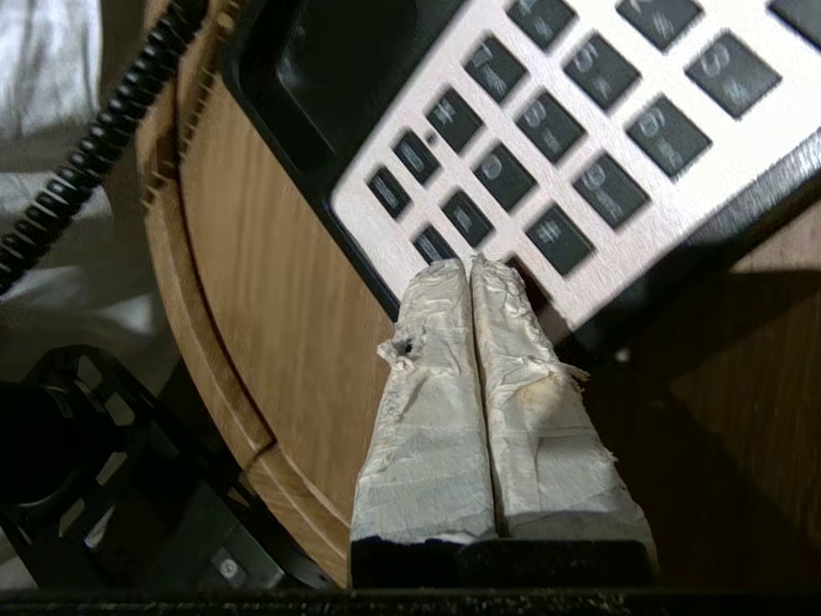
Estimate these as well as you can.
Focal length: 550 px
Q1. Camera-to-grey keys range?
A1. approximately 12.4 centimetres

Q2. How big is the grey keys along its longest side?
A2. approximately 1.4 centimetres

